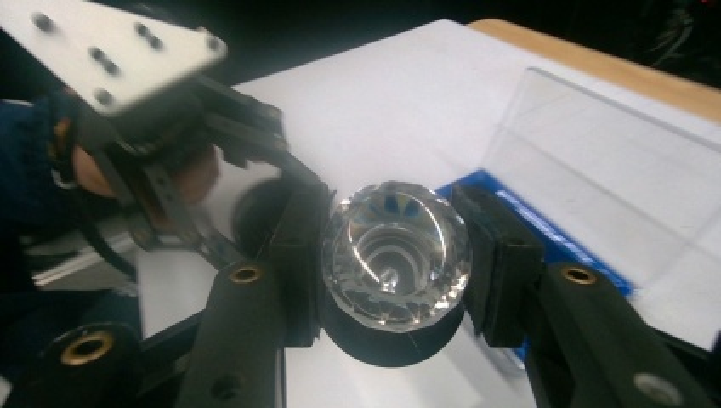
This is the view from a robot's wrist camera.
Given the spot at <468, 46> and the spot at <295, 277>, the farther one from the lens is the spot at <468, 46>.
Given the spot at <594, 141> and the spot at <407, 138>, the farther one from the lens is the spot at <407, 138>.
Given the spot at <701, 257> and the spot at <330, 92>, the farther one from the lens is the spot at <330, 92>.
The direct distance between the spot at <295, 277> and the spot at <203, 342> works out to 2.5 centimeters.
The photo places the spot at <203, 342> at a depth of 5.6 centimeters.
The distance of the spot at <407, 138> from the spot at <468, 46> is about 23.0 centimeters.
